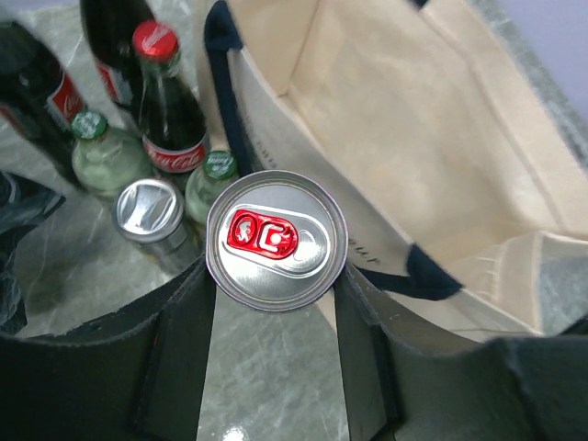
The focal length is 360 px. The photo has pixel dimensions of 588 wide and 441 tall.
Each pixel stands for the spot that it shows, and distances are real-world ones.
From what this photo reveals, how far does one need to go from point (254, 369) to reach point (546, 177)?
13.23 inches

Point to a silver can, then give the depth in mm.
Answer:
(147,209), 283 mm

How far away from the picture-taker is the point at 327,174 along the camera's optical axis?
21.7 centimetres

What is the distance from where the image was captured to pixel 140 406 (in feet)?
0.23

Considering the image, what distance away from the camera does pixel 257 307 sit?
0.12 meters

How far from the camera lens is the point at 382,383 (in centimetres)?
6.4

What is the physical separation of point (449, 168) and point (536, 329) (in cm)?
18.6

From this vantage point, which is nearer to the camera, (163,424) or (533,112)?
(163,424)

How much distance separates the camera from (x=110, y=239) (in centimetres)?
41.4

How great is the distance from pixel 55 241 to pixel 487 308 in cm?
42.8

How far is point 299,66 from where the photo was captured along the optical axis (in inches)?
17.44

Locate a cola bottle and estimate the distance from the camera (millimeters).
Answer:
(169, 102), 264 millimeters

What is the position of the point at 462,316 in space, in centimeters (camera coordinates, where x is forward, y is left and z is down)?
(22.9, -10.9, 6.0)

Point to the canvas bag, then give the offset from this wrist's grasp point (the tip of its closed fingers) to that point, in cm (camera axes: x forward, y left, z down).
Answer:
[414,130], offset (21.3, -12.9, -11.1)

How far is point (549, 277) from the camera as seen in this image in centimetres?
51.6

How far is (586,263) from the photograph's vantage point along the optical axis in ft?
1.76

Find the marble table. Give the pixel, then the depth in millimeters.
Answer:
(265, 386), 401 millimeters

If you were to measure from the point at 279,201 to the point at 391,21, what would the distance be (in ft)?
0.86

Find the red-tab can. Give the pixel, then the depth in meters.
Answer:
(276, 241), 0.129 meters

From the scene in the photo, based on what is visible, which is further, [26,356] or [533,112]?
[533,112]

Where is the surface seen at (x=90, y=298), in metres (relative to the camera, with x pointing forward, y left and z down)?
(0.391, 0.222, 0.083)

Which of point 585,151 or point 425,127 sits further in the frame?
point 585,151
